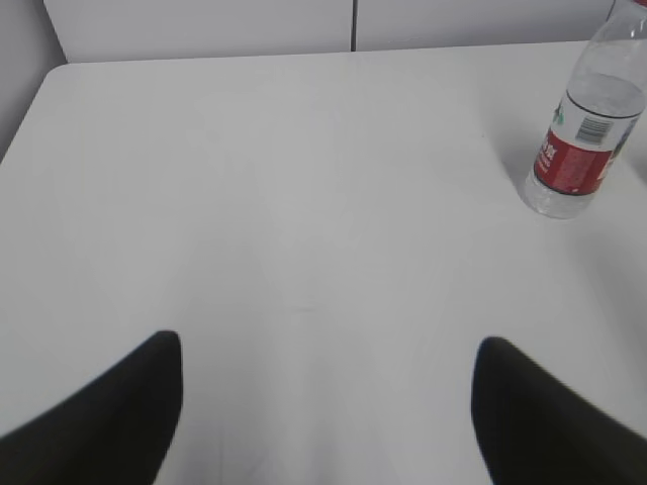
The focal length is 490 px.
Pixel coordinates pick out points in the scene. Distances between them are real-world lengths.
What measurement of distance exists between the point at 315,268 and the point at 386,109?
0.273m

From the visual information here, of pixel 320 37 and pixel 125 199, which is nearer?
pixel 125 199

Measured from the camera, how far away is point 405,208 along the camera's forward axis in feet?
1.674

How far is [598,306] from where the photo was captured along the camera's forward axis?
0.425m

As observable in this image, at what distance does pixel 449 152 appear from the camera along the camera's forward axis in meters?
0.573

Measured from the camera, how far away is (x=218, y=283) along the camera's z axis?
1.464 feet

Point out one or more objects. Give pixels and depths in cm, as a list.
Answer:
- bottle (586, 126): 42.0 cm

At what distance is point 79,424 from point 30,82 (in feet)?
2.439

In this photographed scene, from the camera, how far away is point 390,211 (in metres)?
0.507

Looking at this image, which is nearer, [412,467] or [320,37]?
[412,467]

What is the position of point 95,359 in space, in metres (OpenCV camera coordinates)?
(-0.183, 0.103, 0.395)

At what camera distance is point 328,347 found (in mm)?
402

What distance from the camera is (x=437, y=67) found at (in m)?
0.705

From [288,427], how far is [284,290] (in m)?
0.121

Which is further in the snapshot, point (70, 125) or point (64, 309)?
point (70, 125)

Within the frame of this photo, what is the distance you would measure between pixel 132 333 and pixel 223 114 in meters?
0.319

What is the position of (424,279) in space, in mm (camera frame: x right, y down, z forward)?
(88, 46, 447)

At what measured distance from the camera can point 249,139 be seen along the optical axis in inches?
23.30
